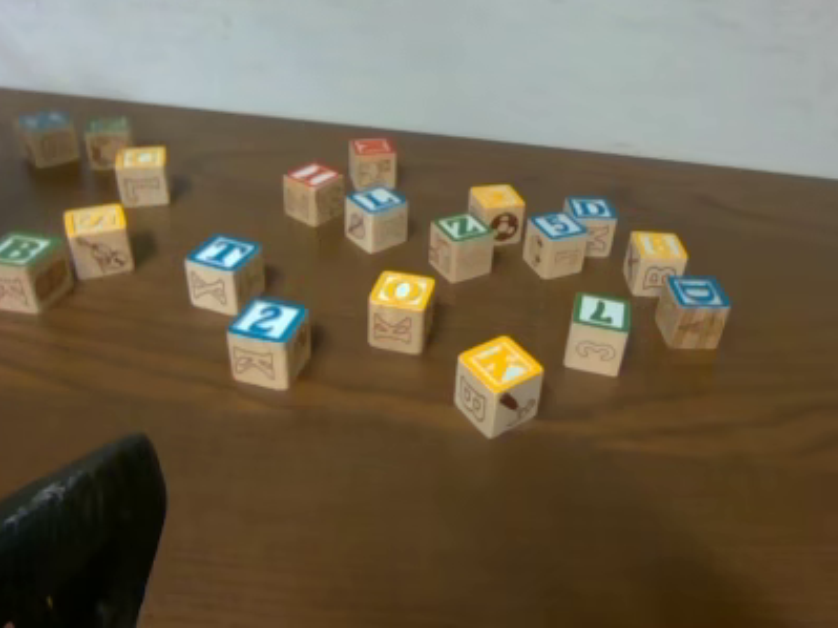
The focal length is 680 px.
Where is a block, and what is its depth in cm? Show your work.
Location: (498, 374)
Edges: (464, 352), (530, 417)
Span in pixels = sqrt((530 - 464)^2 + (417 - 352)^2) = 93 px
Physical span ≈ 4.4 cm
Distance from the camera = focal length * physical span / span in pixels = 680 * 4.4 / 93 = 32.2 cm
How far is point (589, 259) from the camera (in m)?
0.46
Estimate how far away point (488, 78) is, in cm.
59.1
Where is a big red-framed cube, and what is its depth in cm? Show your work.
Location: (311, 183)
Edges: (313, 162), (313, 225)
Span in pixels = 225 - 162 = 63 px
Physical span ≈ 4.4 cm
Distance from the camera = focal length * physical span / span in pixels = 680 * 4.4 / 63 = 47.5 cm
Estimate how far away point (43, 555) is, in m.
0.07
